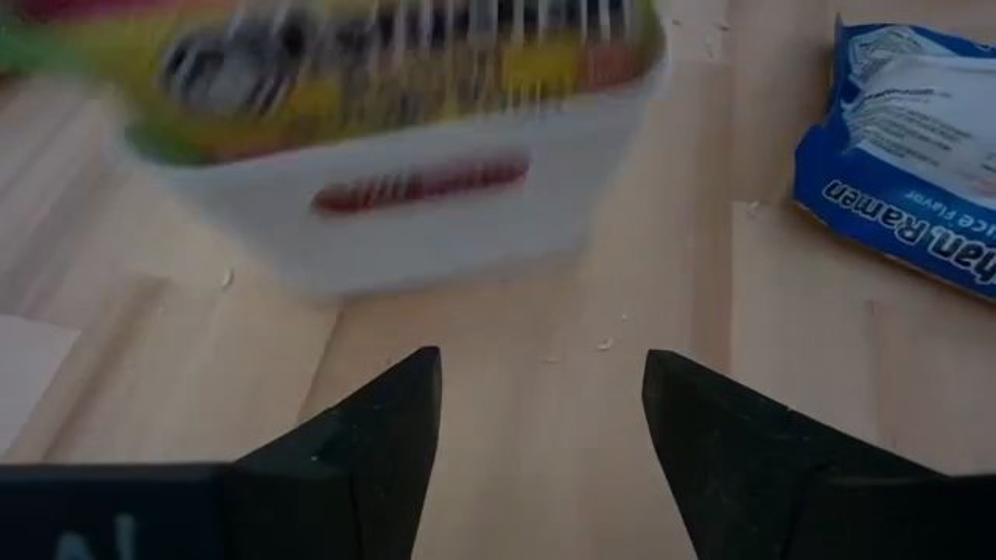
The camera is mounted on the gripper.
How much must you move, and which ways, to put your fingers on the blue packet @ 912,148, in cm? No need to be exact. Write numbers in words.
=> Thirteen centimetres right, four centimetres up, eight centimetres forward
